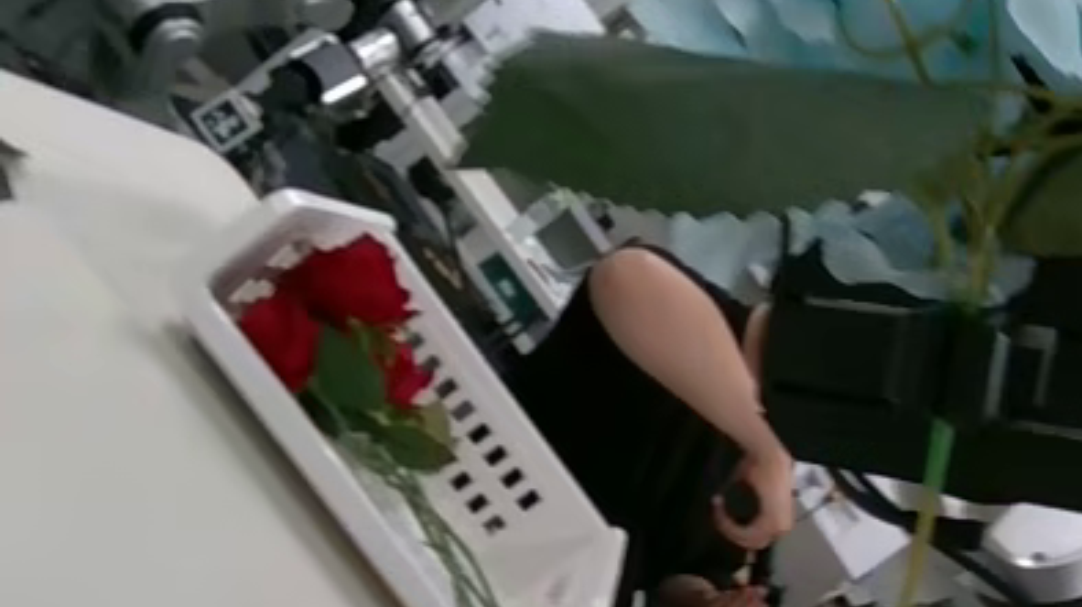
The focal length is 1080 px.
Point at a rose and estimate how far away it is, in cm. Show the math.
Location: (281, 328)
Endpoints: (258, 302), (312, 367)
Size in pixels = sqrt((312 - 258)^2 + (367 - 302)^2) = 85 px
True size: about 5.8 cm
Distance = focal length * true size / size in pixels = 1080 * 5.8 / 85 = 73.7 cm
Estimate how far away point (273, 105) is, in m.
2.023
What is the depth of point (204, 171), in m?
0.992
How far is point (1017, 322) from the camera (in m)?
0.276
